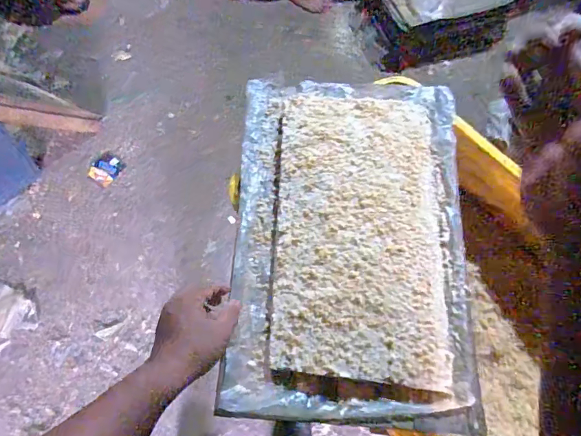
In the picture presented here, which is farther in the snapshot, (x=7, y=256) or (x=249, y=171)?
(x=7, y=256)

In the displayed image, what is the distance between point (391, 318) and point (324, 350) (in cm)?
9.3

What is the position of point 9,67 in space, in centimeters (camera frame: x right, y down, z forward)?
(-117.2, -62.9, 166.4)

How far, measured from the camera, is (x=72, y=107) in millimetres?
1584

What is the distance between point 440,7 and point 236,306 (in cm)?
167.6

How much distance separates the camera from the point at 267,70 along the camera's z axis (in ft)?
7.125

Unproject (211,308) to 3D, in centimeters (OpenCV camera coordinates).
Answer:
(-9.6, 11.0, 49.5)

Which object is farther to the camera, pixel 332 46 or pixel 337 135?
pixel 332 46

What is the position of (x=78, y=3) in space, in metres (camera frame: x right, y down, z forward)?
(-0.940, -0.948, 1.788)

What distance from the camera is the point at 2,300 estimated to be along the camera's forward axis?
1330 mm

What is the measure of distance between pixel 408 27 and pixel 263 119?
4.557 ft

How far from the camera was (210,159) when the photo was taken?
160.7 cm

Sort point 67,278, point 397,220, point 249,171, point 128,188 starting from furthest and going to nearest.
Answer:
1. point 128,188
2. point 67,278
3. point 249,171
4. point 397,220

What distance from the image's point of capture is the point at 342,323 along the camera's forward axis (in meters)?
0.517

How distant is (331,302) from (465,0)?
1.614 m

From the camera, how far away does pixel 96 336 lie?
1.318 m

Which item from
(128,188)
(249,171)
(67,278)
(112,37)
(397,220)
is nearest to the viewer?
(397,220)

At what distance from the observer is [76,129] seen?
1599mm

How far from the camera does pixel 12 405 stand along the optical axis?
4.046 feet

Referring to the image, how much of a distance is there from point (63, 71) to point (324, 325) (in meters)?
1.843

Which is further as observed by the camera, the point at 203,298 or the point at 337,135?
the point at 337,135

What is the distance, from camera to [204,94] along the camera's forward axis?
1830 mm

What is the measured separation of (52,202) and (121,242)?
306 mm
